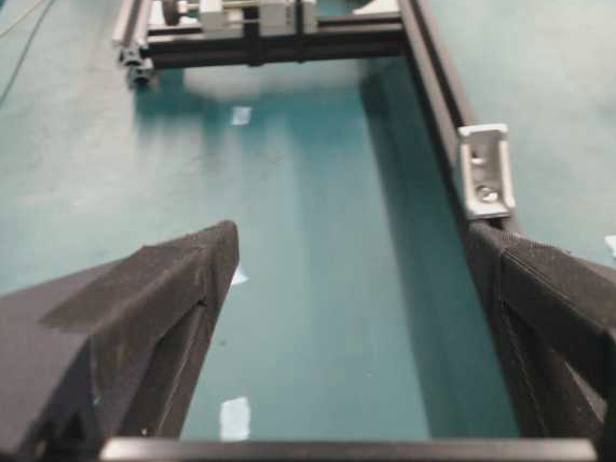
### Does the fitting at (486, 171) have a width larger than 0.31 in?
Yep

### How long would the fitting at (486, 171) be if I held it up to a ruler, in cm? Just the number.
4

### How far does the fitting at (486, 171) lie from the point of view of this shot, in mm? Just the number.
275

